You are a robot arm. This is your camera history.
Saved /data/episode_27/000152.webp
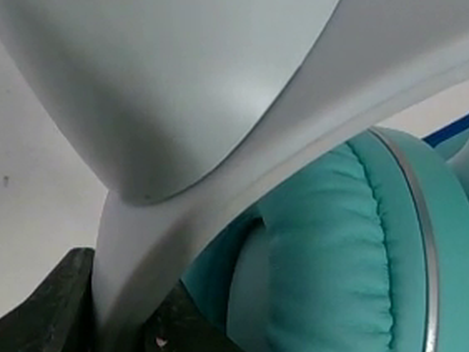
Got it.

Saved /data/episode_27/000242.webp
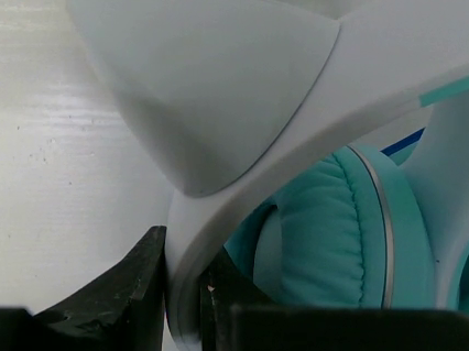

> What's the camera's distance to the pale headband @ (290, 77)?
82 millimetres
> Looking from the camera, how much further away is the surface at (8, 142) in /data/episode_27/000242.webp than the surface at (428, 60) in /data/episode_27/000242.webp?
98 millimetres
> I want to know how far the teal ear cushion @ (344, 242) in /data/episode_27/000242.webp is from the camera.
101 millimetres
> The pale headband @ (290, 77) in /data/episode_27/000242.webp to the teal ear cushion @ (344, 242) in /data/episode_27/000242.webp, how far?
41 millimetres
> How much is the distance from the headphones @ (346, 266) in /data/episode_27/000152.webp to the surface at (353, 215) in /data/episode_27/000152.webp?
8 millimetres
